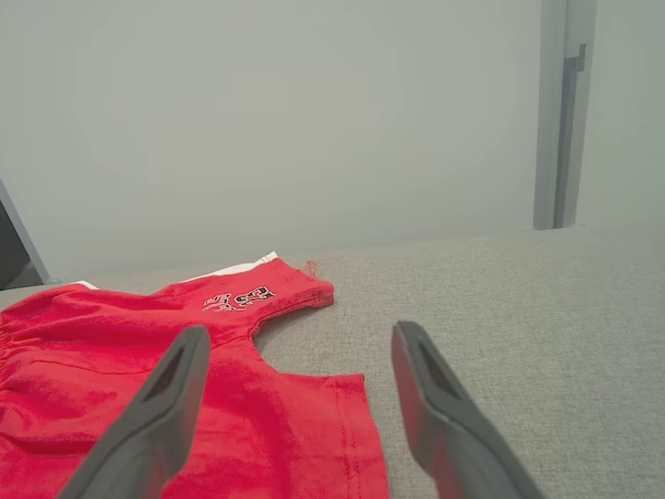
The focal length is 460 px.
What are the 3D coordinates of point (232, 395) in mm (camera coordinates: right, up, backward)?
(-60, -87, -260)

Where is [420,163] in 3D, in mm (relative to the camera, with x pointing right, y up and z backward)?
(134, 131, -733)

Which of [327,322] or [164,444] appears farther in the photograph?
[327,322]

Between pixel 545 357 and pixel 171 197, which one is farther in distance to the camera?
pixel 171 197

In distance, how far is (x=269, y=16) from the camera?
673 mm

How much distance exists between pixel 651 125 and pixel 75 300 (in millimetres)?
761

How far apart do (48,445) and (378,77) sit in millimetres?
622

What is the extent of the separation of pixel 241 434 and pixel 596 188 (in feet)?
2.24

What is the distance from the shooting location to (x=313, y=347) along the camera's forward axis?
31.7cm

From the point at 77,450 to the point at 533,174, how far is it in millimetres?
697

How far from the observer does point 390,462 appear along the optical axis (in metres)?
0.22

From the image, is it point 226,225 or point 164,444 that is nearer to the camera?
point 164,444

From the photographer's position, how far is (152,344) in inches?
12.61

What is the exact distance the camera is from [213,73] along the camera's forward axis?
711 millimetres

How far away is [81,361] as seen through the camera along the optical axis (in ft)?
1.01

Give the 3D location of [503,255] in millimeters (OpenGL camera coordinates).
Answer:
(153, -7, -424)

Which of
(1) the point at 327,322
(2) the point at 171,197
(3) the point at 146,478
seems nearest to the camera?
(3) the point at 146,478

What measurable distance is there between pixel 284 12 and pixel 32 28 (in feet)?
1.33

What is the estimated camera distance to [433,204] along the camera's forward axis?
75.5cm

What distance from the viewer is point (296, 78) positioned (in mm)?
702

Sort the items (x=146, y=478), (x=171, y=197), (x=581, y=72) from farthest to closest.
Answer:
(x=171, y=197), (x=581, y=72), (x=146, y=478)

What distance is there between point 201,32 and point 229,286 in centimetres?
45.5

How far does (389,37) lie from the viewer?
0.67 m
